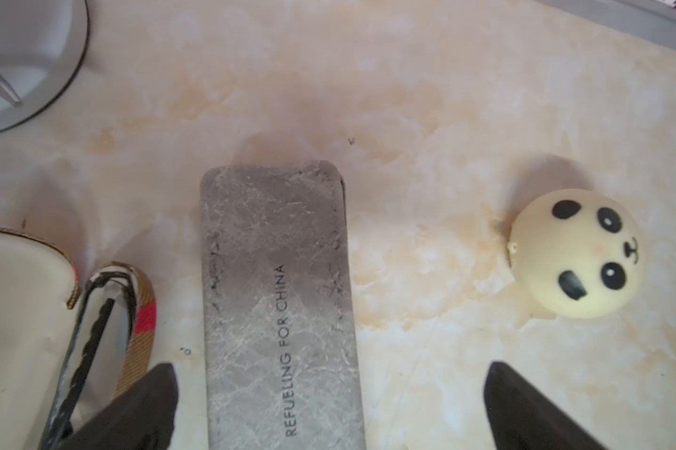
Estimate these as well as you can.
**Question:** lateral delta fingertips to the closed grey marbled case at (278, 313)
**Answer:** Left 0.022 m

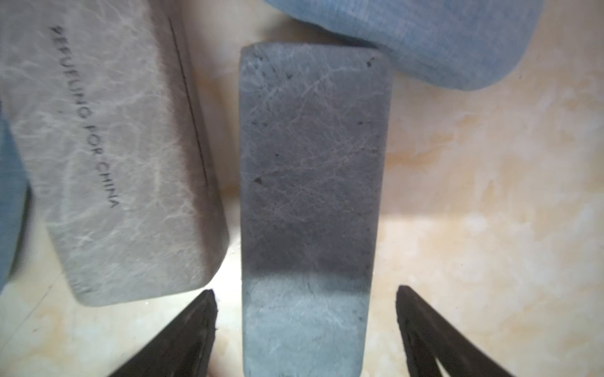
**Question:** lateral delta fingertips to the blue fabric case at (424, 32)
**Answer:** Right 0.051 m

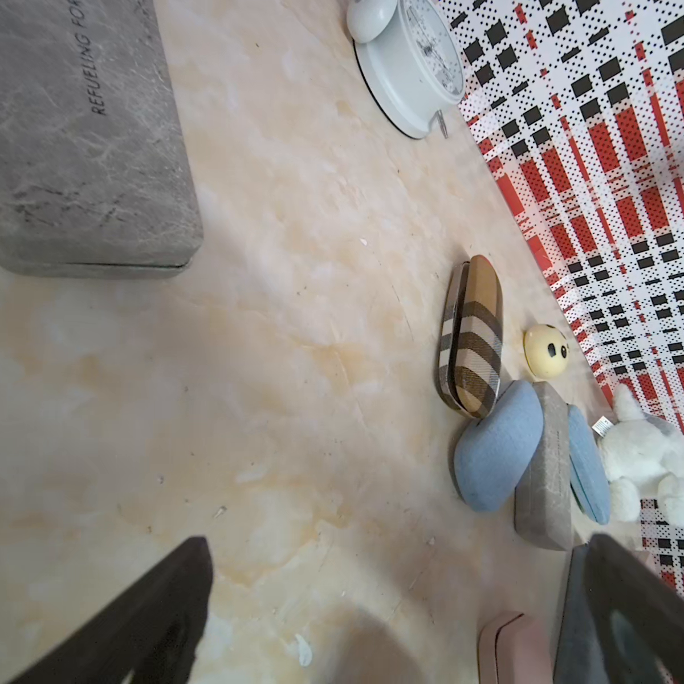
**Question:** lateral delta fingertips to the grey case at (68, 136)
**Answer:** Left 0.117 m

